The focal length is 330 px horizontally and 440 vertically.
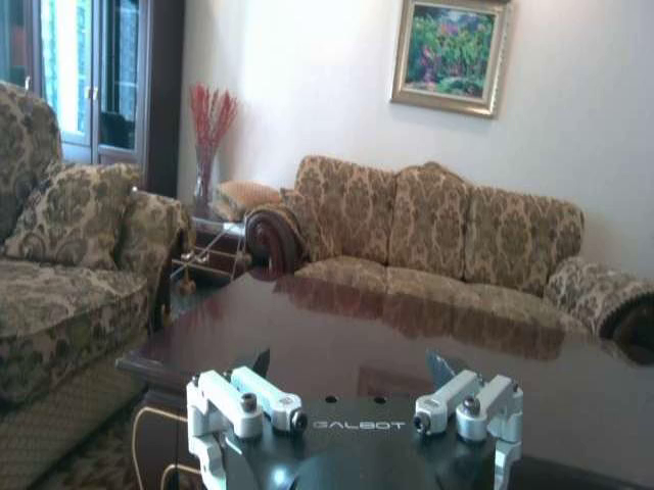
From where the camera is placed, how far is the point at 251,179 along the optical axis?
9.492 feet

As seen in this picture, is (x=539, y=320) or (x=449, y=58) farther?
(x=449, y=58)

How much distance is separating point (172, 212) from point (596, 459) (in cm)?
161.4

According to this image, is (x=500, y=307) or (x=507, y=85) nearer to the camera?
(x=500, y=307)

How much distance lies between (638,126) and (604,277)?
1236 mm

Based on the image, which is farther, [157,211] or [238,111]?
[238,111]

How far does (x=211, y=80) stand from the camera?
2.888 meters

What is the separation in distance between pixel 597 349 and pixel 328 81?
224.5 cm

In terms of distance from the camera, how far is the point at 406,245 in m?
2.409

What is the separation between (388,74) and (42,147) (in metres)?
2.253

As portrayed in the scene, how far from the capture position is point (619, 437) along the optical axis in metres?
0.755

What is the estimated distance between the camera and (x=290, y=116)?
280.9cm

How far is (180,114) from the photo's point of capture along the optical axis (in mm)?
2939

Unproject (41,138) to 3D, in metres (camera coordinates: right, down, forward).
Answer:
(-1.363, -0.387, 1.565)

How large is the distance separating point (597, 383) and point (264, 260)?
1.603 metres

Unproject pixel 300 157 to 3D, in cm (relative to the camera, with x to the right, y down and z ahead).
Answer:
(-24.2, -57.3, 282.5)

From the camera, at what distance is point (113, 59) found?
2.631 metres

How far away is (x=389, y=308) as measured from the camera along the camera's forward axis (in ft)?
4.351

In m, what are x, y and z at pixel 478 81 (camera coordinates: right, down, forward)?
(1.162, -0.969, 2.561)

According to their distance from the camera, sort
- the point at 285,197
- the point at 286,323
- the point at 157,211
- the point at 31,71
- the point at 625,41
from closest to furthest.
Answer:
the point at 286,323
the point at 157,211
the point at 285,197
the point at 625,41
the point at 31,71

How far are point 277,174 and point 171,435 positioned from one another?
2226 millimetres

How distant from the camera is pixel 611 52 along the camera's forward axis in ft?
7.925

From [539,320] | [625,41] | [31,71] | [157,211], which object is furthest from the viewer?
[31,71]
